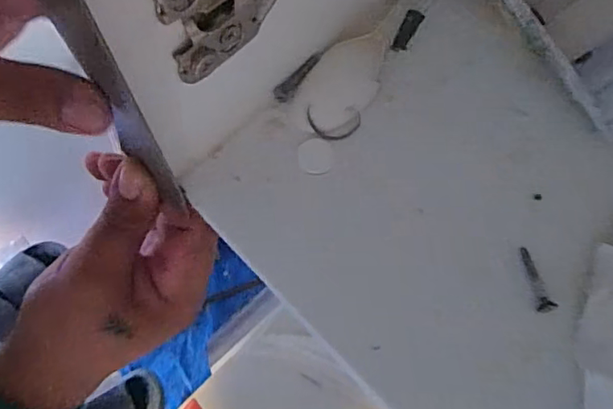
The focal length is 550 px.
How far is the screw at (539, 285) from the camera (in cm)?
20.5
